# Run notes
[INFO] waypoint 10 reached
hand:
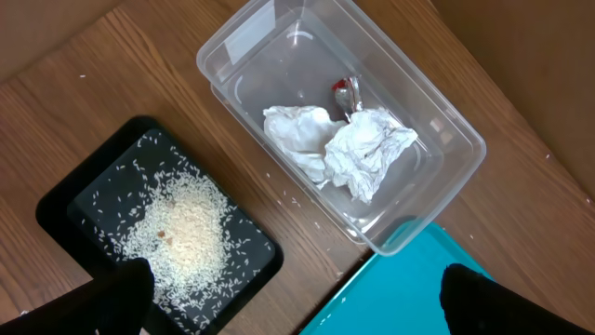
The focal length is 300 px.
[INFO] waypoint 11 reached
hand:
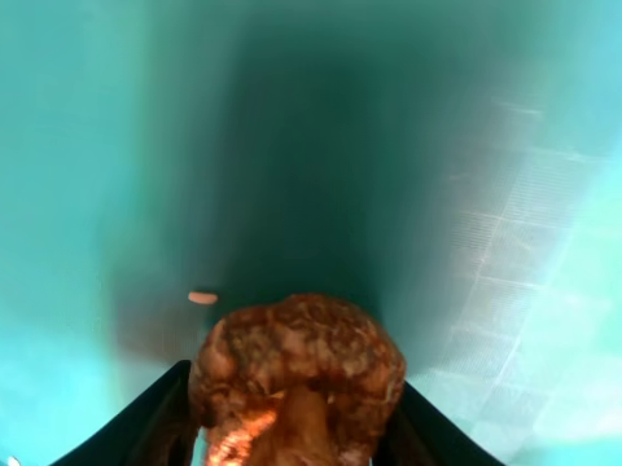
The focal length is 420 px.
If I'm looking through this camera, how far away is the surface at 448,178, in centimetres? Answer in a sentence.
The range from the camera to the surface at 448,178 is 7.4 centimetres.

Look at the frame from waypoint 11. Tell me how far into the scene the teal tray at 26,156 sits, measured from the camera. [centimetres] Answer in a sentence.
Along the camera's viewing axis, the teal tray at 26,156 is 7.9 centimetres out.

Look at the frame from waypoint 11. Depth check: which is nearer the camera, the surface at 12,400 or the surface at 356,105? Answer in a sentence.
The surface at 12,400 and the surface at 356,105 differ in depth, and the closer of them is the surface at 356,105.

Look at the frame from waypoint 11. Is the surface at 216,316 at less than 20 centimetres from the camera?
Yes

